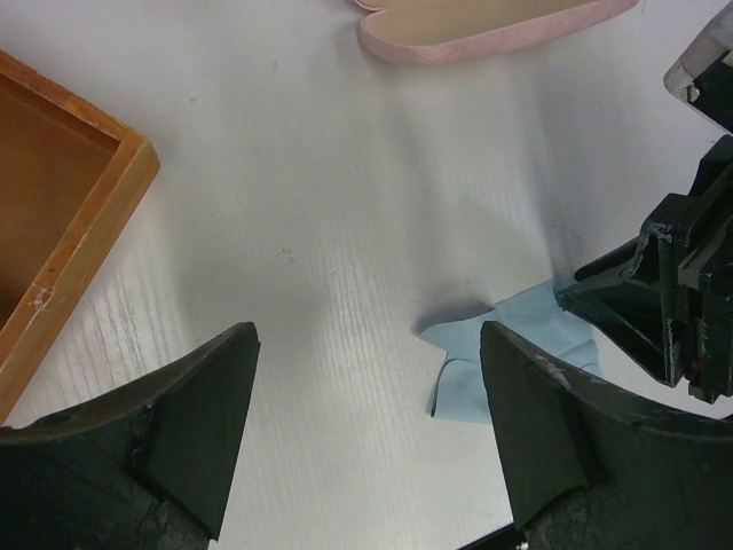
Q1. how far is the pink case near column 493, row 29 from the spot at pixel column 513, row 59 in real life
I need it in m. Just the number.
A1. 0.071

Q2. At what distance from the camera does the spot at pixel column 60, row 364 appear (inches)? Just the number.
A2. 7.4

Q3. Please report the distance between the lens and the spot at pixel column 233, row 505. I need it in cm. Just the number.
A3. 21.5

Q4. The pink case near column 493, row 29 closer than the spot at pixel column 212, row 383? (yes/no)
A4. No.

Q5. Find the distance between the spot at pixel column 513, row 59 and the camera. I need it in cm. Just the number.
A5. 26.4

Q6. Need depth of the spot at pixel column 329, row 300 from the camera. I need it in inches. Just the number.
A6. 9.0

